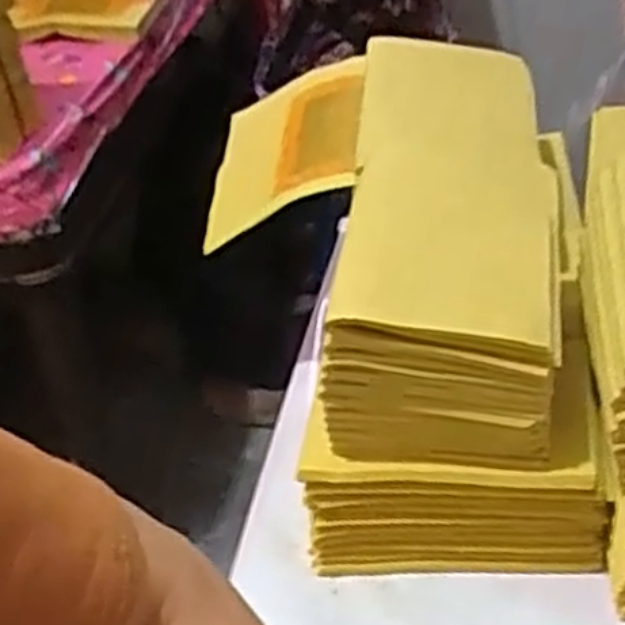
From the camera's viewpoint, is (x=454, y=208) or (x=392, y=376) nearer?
(x=392, y=376)

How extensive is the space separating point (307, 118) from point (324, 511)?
304 millimetres

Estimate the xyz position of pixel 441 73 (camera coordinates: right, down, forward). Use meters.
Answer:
(0.096, -0.175, 0.762)

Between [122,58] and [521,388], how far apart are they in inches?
45.44

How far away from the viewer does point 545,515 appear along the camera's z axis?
0.533 meters

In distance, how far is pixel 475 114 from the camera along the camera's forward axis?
0.772 metres

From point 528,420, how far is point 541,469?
34 mm

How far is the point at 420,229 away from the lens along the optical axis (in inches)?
32.99

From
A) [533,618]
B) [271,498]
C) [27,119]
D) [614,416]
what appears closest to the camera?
[614,416]

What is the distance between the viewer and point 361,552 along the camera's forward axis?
1.854ft

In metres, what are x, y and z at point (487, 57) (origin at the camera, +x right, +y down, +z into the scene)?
(0.129, -0.185, 0.752)

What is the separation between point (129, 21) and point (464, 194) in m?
0.926

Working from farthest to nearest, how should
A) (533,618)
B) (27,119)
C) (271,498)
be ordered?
1. (27,119)
2. (271,498)
3. (533,618)

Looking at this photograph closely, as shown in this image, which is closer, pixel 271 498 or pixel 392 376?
pixel 392 376

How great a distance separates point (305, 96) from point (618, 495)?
38.5 centimetres

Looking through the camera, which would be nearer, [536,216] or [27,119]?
[536,216]

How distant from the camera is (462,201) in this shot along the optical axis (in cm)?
81.8

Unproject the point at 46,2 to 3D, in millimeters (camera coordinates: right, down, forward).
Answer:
(-408, -477, 1683)

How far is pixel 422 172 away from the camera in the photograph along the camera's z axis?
0.810 m

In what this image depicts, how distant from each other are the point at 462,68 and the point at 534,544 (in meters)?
0.373

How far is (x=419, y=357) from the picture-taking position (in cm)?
49.7

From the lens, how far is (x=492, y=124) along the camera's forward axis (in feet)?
2.537

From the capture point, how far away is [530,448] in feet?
1.702
